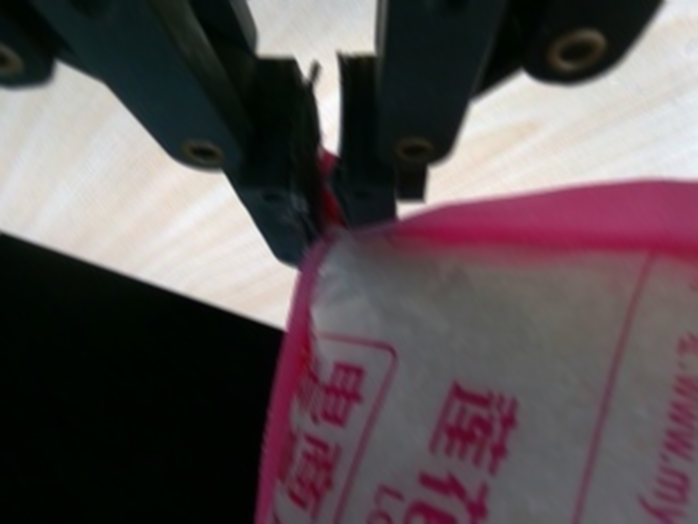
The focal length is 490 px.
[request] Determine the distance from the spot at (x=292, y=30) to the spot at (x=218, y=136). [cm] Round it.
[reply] about 11 centimeters
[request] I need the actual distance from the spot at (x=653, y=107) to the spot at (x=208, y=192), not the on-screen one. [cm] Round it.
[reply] about 19 centimeters
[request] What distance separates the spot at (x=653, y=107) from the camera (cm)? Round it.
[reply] about 17 centimeters
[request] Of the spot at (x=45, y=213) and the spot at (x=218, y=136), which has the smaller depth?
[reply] the spot at (x=218, y=136)
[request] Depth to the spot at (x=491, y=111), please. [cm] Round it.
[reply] about 18 centimeters
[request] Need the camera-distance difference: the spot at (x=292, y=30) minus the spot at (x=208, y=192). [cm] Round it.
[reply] about -8 centimeters
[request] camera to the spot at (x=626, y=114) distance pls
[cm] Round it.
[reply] about 17 centimeters
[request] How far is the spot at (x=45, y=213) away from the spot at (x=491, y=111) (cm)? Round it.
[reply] about 24 centimeters
